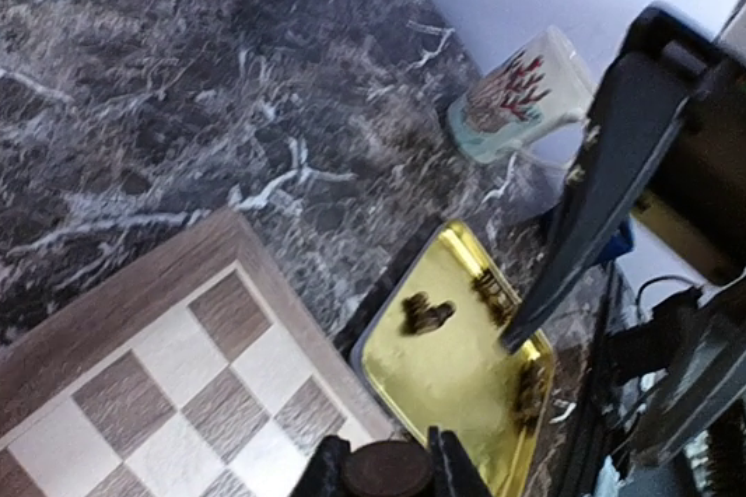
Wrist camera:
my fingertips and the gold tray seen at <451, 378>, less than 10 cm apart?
no

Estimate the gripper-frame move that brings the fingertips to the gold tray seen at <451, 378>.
4.7 cm to the right / 15.7 cm down / 17.7 cm forward

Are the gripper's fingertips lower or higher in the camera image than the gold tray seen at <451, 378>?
lower

